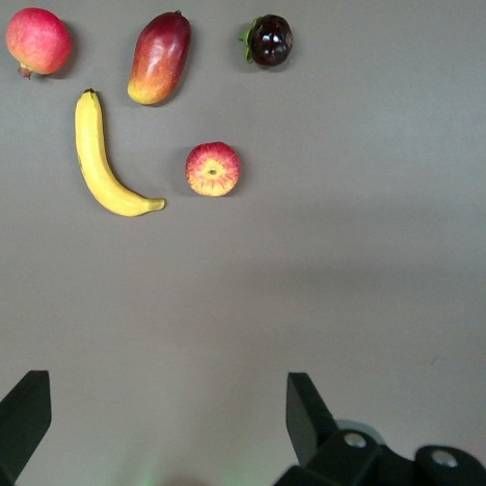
Operator: Reading this image like a line of Arabic text, which would you reach first, the apple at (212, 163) or the banana?
Robot: The apple.
Operator: To push the banana off the farther of the photo's left and right edges, which side of it do I poke, left or right?
Robot: Left.
